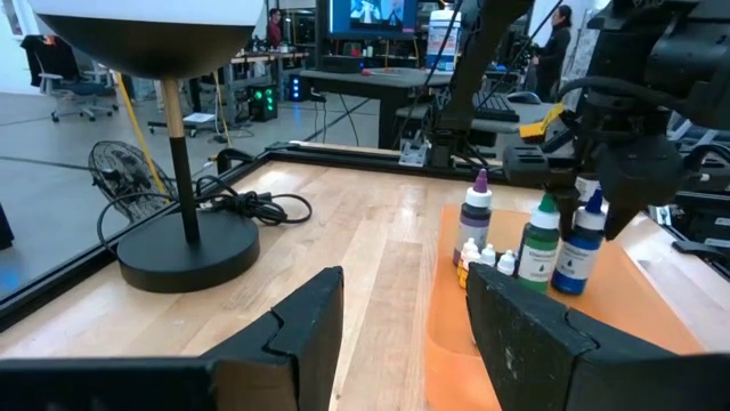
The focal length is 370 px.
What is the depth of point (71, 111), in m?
4.54
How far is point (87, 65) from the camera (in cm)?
481.4
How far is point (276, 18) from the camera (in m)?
4.34
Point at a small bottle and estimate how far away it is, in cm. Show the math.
Pixel: (576, 260)
Edge pixels: (568, 236), (599, 246)
Size in pixels = √((599 - 568)² + (246 - 236)²) = 33 px
True size ≈ 3.2 cm
Depth = focal length · true size / size in pixels = 370 · 3.2 / 33 = 35.9 cm
